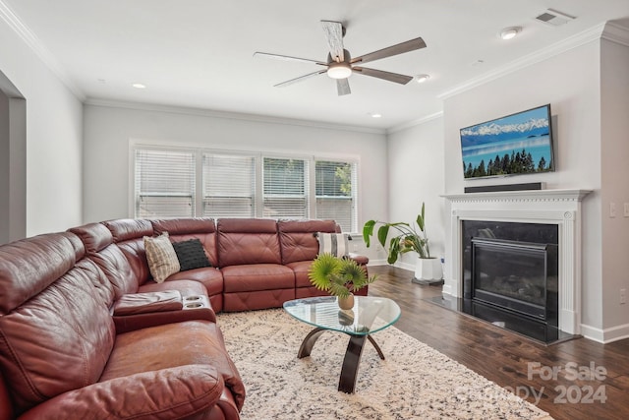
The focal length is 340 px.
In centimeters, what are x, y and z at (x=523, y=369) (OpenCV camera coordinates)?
(148, 113, 239)

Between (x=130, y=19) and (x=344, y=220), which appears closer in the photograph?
(x=130, y=19)

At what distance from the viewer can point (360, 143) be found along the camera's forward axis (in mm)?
6559

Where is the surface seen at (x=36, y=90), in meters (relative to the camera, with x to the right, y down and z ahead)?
(-2.64, -1.13, 3.21)

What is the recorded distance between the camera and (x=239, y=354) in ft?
8.61

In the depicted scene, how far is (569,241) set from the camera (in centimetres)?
310

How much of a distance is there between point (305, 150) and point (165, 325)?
14.8 ft

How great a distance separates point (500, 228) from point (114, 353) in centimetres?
378

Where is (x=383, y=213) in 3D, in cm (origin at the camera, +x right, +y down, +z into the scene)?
(139, 8, 678)

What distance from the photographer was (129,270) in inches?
111

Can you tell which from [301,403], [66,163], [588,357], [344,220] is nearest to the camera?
[301,403]

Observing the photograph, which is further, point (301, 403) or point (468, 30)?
point (468, 30)

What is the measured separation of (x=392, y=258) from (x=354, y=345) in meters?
3.41

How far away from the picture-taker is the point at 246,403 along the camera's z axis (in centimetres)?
196

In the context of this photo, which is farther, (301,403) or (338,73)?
(338,73)

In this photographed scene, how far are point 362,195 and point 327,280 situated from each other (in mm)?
4350

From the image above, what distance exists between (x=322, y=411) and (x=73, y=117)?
461 centimetres

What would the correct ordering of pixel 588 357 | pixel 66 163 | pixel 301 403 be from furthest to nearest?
pixel 66 163 > pixel 588 357 > pixel 301 403

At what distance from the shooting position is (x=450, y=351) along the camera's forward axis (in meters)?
2.70

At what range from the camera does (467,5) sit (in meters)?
2.58

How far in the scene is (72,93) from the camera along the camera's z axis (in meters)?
4.33

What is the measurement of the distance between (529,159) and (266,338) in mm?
3125

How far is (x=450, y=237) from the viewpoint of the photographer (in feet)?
14.7
